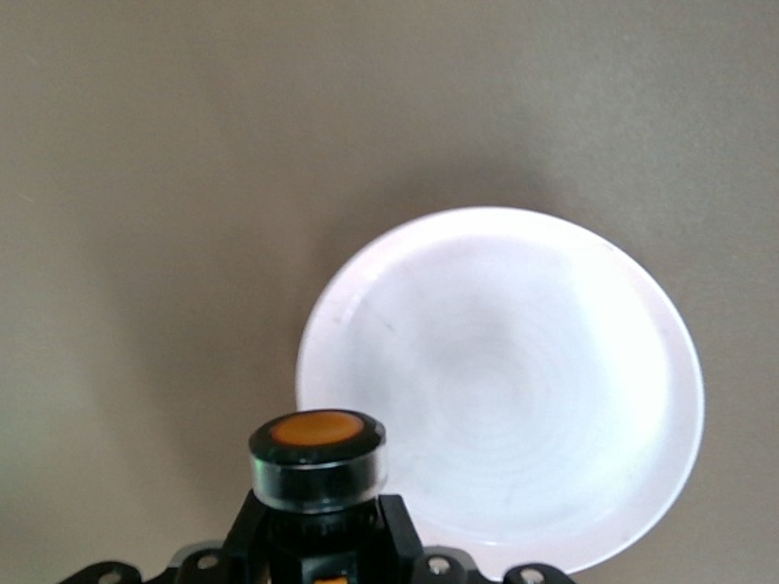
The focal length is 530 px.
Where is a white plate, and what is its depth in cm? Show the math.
Position in the image: (520, 357)
Edge pixels: (380, 238), (648, 530)
Size in the image = √((648 - 380)² + (530 - 238)²) = 396 px
True size ≈ 17.8 cm
Distance from the camera = focal length × true size / size in the image = 530 × 17.8 / 396 = 23.8 cm
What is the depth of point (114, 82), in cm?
28.2
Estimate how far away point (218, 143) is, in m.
0.273
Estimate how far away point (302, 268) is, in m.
0.275
